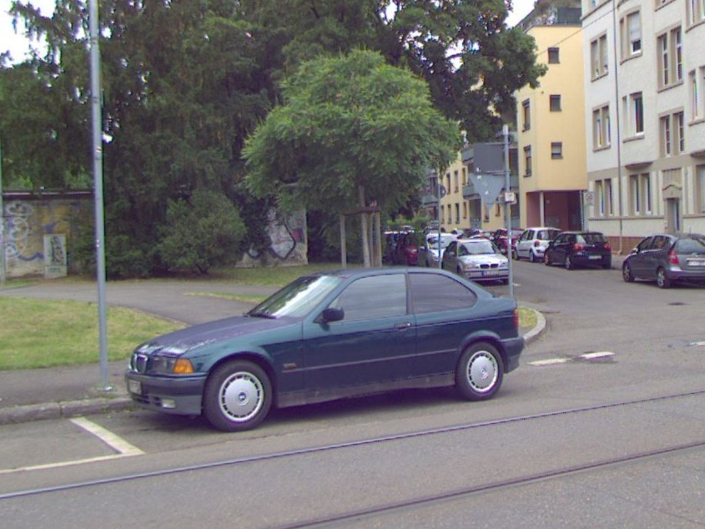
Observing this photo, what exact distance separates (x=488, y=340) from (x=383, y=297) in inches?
47.8

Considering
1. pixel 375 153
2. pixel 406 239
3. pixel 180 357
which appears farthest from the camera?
pixel 406 239

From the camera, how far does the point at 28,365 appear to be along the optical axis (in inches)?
377

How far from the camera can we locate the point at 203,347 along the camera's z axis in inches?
285

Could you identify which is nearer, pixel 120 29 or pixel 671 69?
pixel 120 29

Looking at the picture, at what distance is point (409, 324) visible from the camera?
26.7 feet

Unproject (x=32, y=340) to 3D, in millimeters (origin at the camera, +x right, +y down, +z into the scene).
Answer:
(-4182, 954, 11018)

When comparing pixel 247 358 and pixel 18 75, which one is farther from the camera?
pixel 18 75

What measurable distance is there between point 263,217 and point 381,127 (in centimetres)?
1332

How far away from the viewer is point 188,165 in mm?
23073

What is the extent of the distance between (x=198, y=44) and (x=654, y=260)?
15.2m

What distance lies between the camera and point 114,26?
24530 millimetres

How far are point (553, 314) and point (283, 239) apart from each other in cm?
1335

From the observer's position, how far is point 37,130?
25.1m

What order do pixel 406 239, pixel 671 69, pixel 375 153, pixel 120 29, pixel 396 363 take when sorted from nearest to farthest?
pixel 396 363, pixel 375 153, pixel 120 29, pixel 671 69, pixel 406 239

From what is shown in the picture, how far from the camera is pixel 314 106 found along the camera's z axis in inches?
571

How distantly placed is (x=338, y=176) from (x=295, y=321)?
24.2ft

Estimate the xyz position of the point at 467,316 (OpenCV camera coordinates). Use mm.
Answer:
(1207, 521, 8558)

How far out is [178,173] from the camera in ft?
79.2

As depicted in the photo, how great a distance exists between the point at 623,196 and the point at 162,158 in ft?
71.4

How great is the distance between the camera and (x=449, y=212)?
246 ft

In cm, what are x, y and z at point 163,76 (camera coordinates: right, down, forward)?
(-513, -494, 2246)

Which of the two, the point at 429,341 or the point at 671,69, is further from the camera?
the point at 671,69
